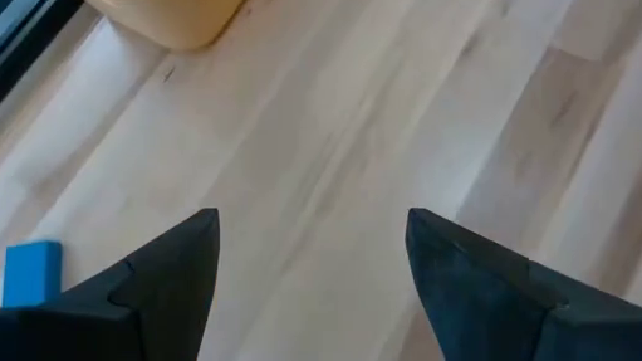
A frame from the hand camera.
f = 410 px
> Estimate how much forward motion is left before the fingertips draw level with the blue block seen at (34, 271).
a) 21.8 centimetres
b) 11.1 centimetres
b) 11.1 centimetres
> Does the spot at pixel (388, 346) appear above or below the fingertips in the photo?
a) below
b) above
a) below
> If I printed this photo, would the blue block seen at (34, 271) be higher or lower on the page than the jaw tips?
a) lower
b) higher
a) lower
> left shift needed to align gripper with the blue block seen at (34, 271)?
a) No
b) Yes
b) Yes
